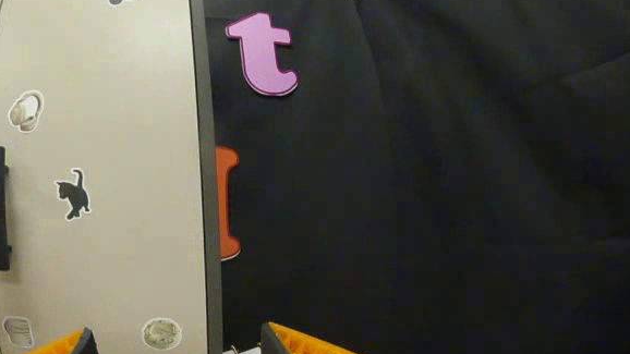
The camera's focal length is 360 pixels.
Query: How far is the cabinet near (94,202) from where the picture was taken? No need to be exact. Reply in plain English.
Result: 12 inches, roughly.
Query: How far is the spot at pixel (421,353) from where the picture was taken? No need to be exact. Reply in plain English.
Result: 33 inches, roughly.
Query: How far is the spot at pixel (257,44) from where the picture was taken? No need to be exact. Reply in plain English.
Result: 34 inches, roughly.
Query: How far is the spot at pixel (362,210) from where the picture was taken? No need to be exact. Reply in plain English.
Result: 36 inches, roughly.
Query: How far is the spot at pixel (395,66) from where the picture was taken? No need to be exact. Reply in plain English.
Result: 38 inches, roughly.
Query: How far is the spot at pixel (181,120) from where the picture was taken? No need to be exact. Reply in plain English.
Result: 13 inches, roughly.
